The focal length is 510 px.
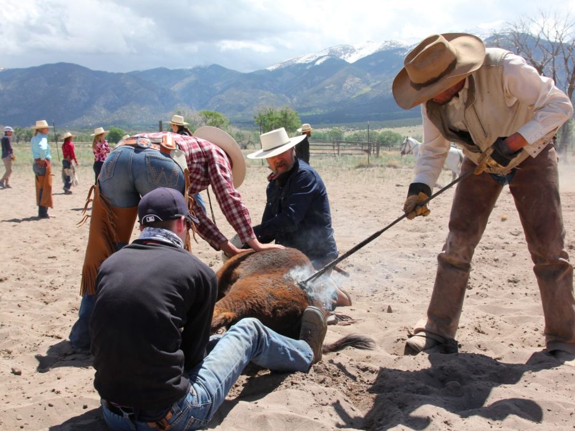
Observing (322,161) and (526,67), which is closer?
(526,67)

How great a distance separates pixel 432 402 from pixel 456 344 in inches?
39.5

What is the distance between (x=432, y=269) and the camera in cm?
585

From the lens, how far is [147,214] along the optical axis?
95.4 inches

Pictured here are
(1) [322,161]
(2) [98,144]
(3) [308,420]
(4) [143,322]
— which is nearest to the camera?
(4) [143,322]

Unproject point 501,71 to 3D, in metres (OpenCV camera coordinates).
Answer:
(1.36, -0.91, 3.25)

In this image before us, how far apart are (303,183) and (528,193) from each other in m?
1.93

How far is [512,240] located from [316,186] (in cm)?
361

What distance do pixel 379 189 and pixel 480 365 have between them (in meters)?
10.0

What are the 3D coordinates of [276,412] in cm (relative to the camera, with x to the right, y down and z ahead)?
(-6, 102, 264)

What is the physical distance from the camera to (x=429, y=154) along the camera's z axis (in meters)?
3.93

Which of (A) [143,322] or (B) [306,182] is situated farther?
(B) [306,182]

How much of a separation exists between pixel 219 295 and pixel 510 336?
2243 millimetres

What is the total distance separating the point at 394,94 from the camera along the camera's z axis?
374cm

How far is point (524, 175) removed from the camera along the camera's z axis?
351 centimetres

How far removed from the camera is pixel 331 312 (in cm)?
435

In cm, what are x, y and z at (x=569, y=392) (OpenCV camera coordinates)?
(161, 101, 292)

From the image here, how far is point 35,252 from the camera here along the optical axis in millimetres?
6977

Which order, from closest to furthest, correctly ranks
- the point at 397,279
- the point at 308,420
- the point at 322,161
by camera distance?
1. the point at 308,420
2. the point at 397,279
3. the point at 322,161

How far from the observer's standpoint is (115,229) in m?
3.66

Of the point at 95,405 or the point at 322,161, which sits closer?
the point at 95,405

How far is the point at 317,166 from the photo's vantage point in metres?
23.4

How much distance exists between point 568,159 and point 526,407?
2415 cm
